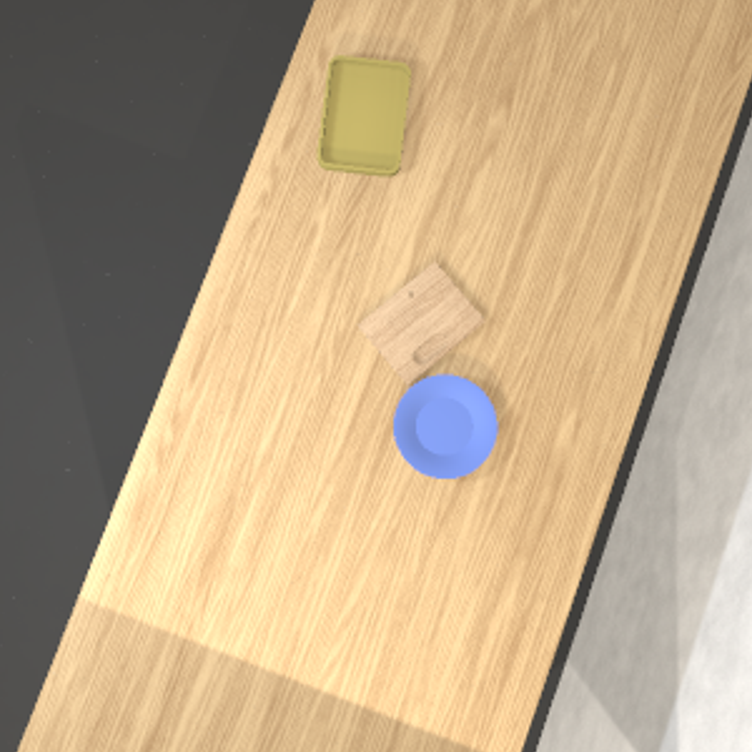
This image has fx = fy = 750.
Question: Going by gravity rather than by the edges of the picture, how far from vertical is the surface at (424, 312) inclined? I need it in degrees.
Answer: 89

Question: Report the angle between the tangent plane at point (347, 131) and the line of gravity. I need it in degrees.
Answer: 90

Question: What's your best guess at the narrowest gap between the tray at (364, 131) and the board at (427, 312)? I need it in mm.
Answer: 148

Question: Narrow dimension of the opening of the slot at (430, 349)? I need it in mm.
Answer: 27

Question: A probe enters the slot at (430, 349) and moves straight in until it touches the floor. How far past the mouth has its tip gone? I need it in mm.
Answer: 6

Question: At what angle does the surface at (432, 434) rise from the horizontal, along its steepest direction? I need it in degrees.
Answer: 1

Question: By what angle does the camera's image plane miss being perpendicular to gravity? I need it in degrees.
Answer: 3

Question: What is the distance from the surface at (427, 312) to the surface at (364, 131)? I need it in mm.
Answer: 296

